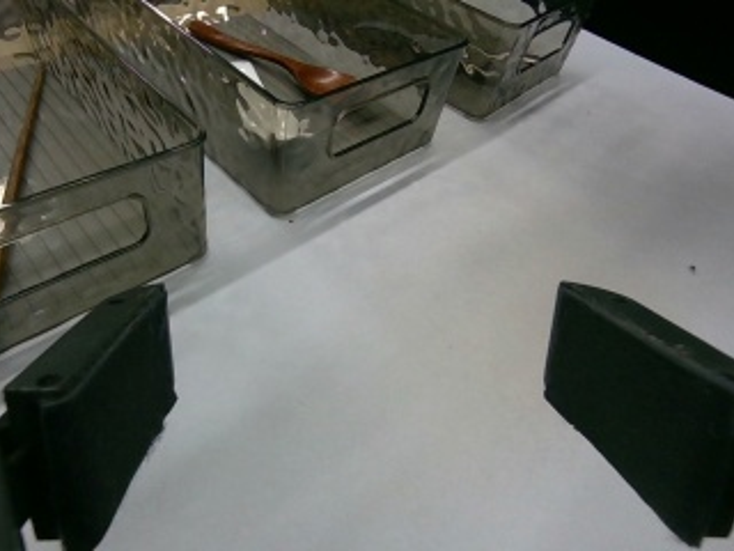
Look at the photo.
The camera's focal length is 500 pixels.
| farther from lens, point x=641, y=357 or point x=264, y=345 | Point x=264, y=345. |
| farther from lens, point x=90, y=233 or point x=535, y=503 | Point x=90, y=233. |
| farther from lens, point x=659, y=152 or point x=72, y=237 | Point x=659, y=152. |
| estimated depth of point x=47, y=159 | 28.8 cm. |
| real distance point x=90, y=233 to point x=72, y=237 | 0.9 cm. |
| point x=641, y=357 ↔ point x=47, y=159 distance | 32.8 cm. |
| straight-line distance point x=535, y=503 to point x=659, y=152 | 33.3 cm. |
